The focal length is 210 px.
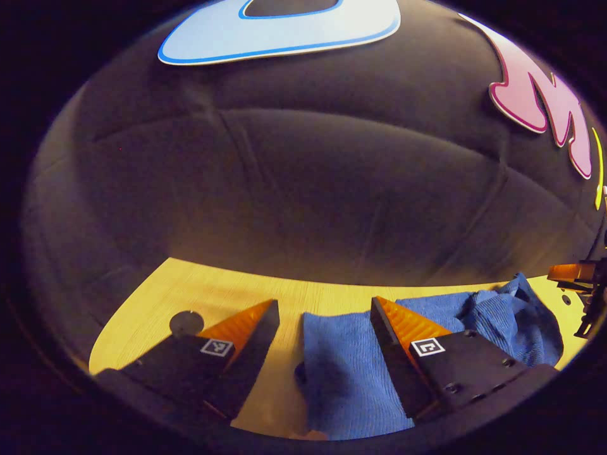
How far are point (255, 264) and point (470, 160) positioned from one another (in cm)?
31.8

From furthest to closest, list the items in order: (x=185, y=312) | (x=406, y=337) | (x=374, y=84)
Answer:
(x=185, y=312) > (x=374, y=84) > (x=406, y=337)

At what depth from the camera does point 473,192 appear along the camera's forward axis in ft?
0.547

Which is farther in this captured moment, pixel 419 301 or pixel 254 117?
pixel 419 301

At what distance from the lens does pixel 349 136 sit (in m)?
0.157

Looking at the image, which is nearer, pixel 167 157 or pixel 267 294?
pixel 167 157

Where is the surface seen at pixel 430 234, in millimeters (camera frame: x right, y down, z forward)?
(155, 9, 213)

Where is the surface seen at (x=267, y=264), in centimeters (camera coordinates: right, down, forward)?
(-5.3, 6.1, 29.1)

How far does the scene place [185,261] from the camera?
337 millimetres

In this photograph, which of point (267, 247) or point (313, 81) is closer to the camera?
point (313, 81)

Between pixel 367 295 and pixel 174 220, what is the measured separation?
313mm

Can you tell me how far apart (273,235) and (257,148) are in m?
0.120

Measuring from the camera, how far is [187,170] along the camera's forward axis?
0.642ft

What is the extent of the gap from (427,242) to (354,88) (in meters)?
0.216

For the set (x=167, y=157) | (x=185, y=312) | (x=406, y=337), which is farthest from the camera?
(x=185, y=312)

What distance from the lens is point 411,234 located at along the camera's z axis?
0.217 meters

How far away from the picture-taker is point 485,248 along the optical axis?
21.1cm

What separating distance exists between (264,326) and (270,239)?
150 millimetres

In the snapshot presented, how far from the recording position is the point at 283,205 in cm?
21.5

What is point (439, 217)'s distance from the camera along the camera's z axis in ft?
0.642

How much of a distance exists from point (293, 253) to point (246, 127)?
181mm

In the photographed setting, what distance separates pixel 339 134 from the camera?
157 millimetres

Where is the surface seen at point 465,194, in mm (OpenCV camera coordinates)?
(180, -44, 171)
